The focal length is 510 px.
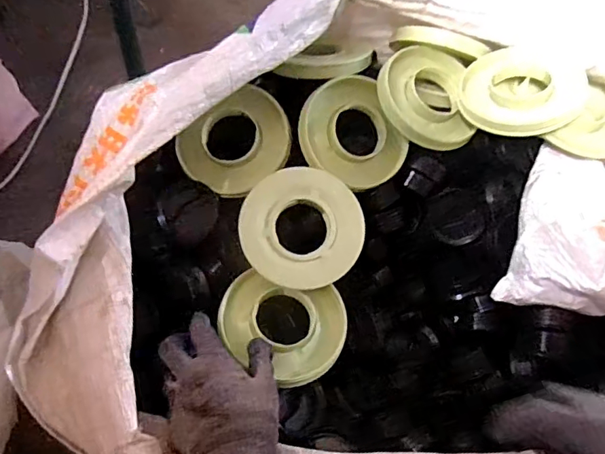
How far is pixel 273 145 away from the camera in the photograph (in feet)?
1.898

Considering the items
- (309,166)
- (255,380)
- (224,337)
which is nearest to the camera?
(255,380)

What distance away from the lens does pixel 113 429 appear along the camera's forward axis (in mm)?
405

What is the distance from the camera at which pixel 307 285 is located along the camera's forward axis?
538mm

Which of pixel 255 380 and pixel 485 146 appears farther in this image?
pixel 485 146

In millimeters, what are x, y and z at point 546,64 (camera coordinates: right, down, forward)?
(271, -180, 570)

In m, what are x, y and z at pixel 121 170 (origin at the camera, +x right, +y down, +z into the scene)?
(-0.152, -0.047, 0.432)

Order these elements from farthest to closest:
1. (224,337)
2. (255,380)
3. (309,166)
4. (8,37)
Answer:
(8,37) > (309,166) > (224,337) > (255,380)

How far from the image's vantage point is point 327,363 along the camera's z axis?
0.517 metres

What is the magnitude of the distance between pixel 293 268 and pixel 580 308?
0.292m

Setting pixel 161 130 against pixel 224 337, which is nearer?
pixel 161 130

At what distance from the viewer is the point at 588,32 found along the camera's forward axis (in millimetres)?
560

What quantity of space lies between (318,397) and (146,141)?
0.298 m

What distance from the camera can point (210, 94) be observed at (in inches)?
18.42

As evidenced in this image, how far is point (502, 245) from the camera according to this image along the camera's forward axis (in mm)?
599

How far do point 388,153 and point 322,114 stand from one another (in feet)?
0.295

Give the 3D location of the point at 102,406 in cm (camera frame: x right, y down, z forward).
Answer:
(-16.1, 14.5, 41.6)

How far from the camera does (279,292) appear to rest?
53.5 centimetres

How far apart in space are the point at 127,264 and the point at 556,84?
48.2cm

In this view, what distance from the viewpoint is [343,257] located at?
21.44 inches

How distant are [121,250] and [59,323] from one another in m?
0.084

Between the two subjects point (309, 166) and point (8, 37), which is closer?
point (309, 166)

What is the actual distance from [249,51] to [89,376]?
0.320 m
